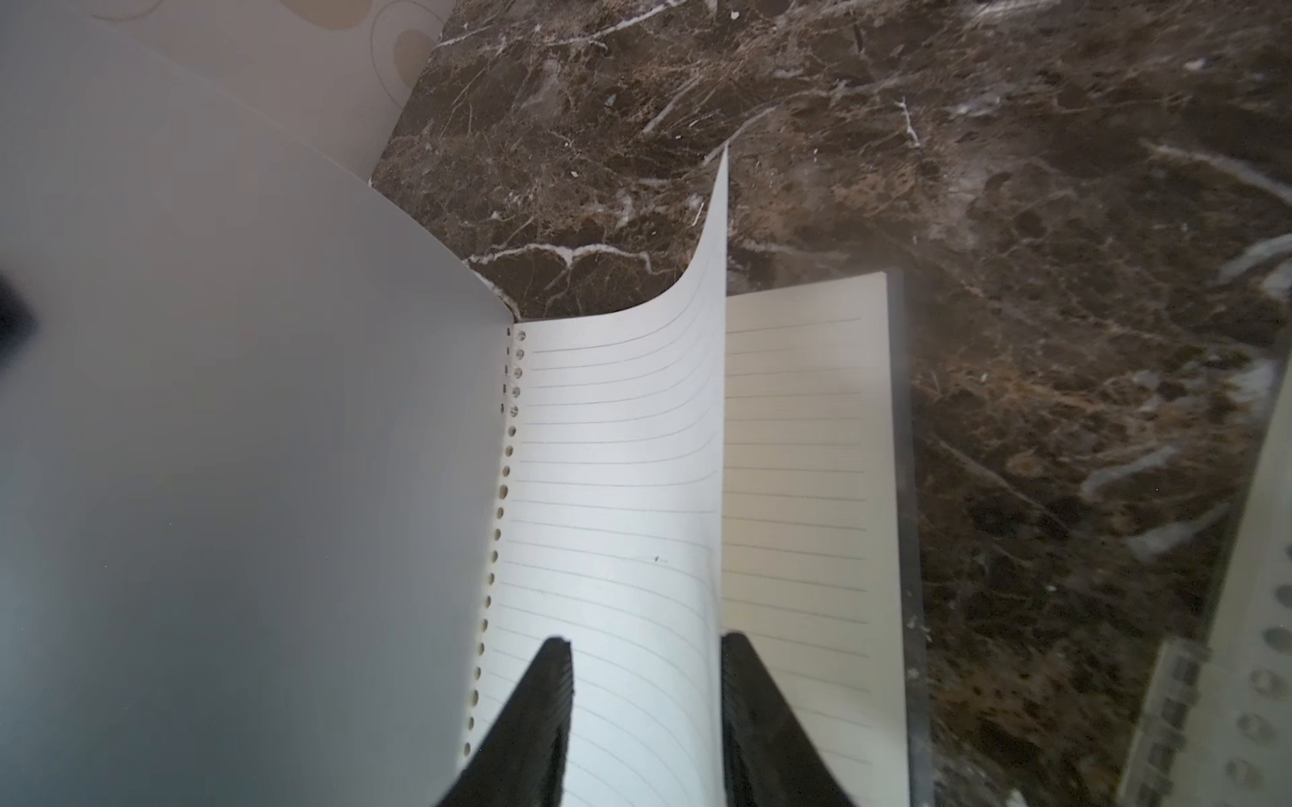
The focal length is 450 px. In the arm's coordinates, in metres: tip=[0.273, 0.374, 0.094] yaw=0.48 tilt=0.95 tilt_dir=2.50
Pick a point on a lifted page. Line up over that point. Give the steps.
Lifted page: at (616, 452)
Where the gripper would land: (762, 627)
Gap right in the picture ≈ -0.062 m
Gap up in the picture ≈ 0.066 m
Picture right, in the arm's axes = (cos(yaw), sin(yaw)) = (cos(0.48), sin(0.48)) = (0.887, 0.462)
Picture up, in the arm's axes = (-sin(yaw), cos(yaw)) = (-0.462, 0.887)
Move = gap right × picture right + gap up × picture up = -0.062 × (0.887, 0.462) + 0.066 × (-0.462, 0.887) = (-0.085, 0.030) m
New position = tip + move = (0.273, 0.374) + (-0.085, 0.030) = (0.188, 0.404) m
Distance to move = √((-0.085)² + 0.030²) = 0.090 m
Lined up to begin with (within 0.02 m)? 0.090 ≥ 0.02, so no
